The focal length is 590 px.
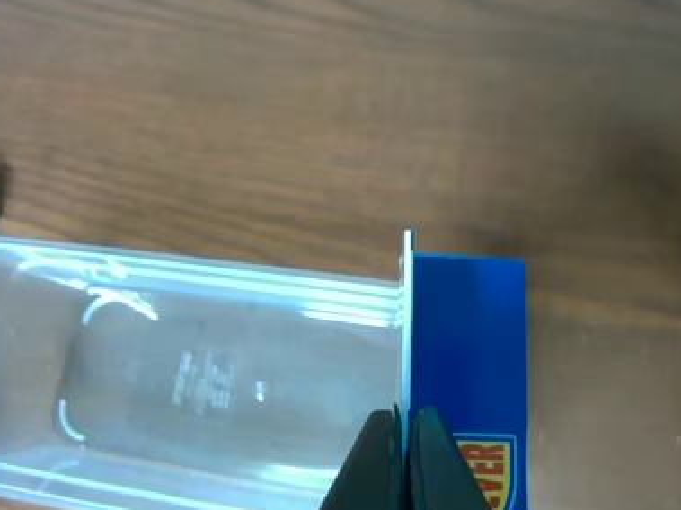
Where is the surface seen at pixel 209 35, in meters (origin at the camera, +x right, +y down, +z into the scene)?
(-0.105, -0.179, 0.482)

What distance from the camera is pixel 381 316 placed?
39.3 cm

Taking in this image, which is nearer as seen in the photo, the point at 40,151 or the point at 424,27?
the point at 424,27

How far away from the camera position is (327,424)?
387mm

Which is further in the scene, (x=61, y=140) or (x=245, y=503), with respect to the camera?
(x=61, y=140)

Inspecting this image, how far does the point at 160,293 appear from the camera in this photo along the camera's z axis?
43.6 centimetres

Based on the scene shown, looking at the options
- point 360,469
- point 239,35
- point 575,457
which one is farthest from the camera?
point 239,35

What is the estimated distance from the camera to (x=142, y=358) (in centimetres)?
42.7

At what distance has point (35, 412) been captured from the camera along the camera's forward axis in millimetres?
435

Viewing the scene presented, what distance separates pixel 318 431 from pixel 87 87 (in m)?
0.335

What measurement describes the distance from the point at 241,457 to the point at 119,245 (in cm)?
18.2

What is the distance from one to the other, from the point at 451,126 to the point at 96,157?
0.278 m

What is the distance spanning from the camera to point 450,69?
0.429m

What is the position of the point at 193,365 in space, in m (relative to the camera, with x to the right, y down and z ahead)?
(-0.100, 0.076, 0.417)

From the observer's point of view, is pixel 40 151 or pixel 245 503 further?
pixel 40 151

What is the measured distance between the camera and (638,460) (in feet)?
1.118

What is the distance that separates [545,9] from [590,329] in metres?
0.243

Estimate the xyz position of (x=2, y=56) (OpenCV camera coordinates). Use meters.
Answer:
(-0.285, -0.169, 0.521)

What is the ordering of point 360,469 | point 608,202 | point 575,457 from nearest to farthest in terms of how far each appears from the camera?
point 360,469 → point 575,457 → point 608,202

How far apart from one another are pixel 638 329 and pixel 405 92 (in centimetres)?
23.5

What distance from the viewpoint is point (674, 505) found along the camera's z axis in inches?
13.02

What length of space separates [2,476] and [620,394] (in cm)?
35.9

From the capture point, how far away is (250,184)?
44.3 cm
